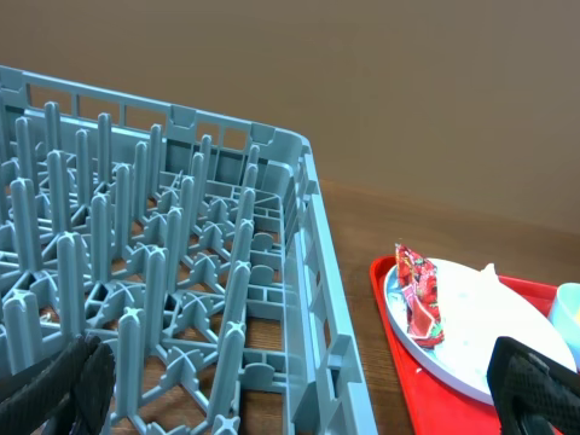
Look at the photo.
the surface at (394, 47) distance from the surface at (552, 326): 397 mm
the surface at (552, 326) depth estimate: 390 mm
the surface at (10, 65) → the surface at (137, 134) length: 251 mm
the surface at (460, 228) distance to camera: 597 mm
